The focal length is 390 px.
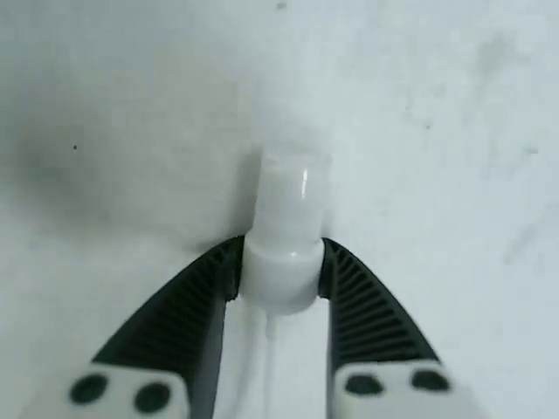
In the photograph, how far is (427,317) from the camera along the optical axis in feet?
0.455

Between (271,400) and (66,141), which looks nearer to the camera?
(66,141)

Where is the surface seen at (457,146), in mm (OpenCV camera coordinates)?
(49, -18, 114)

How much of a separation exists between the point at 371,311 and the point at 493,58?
0.244 ft

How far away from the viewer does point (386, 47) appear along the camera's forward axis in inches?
4.07

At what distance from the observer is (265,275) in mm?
117

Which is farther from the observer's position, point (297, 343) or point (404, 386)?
point (297, 343)

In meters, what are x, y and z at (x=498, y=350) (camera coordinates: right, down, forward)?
(0.078, 0.052, 0.145)

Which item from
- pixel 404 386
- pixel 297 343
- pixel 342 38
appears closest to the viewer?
pixel 404 386

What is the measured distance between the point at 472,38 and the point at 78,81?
0.104 meters

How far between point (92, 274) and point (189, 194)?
4.3cm

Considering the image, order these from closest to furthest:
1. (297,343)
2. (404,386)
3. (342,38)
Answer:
1. (404,386)
2. (342,38)
3. (297,343)

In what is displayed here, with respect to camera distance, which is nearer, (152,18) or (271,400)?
(152,18)

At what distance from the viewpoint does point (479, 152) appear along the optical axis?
0.115 metres

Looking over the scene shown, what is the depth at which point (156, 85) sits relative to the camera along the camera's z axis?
10.5 cm

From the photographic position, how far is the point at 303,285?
119 millimetres

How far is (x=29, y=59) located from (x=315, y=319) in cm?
11.5

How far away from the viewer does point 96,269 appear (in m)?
0.126

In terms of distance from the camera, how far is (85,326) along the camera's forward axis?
13.4cm

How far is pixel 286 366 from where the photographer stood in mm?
145

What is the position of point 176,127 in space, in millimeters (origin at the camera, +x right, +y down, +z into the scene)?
(-30, -23, 109)

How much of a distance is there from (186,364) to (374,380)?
1.53 inches

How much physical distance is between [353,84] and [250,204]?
0.046 metres
